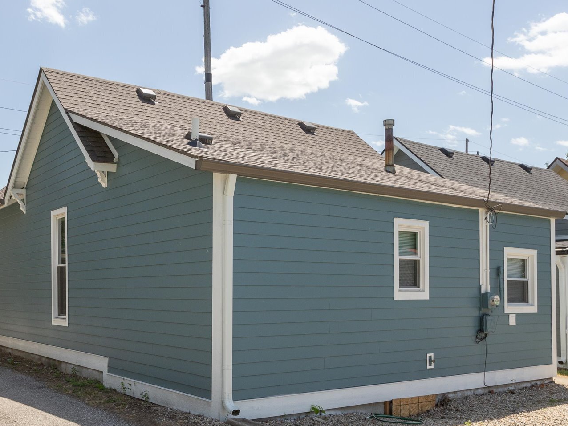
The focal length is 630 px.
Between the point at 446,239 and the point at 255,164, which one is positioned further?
the point at 446,239

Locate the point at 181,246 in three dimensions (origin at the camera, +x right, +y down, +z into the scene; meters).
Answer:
(-1.37, 0.45, 8.38)

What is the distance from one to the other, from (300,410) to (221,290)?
2005mm

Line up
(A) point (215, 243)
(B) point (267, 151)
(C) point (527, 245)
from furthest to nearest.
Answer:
1. (C) point (527, 245)
2. (B) point (267, 151)
3. (A) point (215, 243)

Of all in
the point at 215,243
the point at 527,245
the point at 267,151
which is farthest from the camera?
the point at 527,245

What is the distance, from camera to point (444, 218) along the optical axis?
10588mm

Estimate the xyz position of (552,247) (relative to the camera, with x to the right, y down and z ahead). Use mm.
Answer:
(5155, 676, 12588)

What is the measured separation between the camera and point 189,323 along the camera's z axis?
8.18 meters

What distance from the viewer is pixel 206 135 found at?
347 inches

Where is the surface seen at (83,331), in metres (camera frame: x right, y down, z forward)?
(-3.57, 2.11, 10.96)

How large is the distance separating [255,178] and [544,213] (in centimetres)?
671

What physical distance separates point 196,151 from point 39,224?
6.63 metres

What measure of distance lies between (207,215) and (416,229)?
3.84m

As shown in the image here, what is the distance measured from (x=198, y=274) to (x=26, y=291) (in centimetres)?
729

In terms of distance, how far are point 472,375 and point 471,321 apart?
91 cm

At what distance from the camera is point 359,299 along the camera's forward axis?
9.14 m

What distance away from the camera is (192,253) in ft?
26.8

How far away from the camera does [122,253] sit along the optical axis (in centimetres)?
981

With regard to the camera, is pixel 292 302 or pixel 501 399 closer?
pixel 292 302

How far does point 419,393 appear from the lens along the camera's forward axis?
9861mm

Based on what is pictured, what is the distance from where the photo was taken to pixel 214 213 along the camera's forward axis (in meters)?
7.73

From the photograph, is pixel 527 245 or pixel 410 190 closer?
pixel 410 190

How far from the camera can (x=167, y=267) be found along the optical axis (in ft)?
28.5
